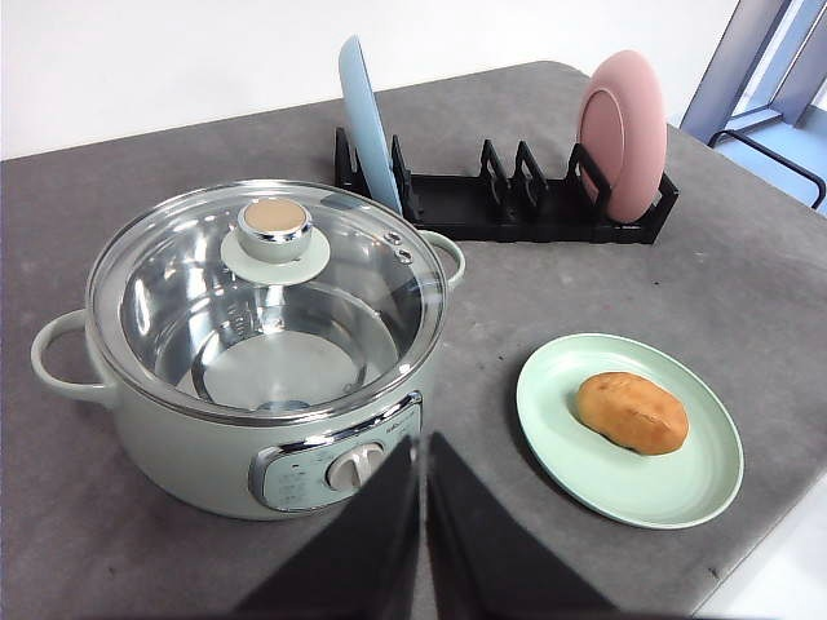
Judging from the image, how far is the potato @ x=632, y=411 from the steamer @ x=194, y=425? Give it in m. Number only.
0.347
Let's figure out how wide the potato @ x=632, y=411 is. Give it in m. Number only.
0.064
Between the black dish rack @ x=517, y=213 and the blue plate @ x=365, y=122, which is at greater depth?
black dish rack
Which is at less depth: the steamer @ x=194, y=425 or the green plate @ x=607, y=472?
steamer
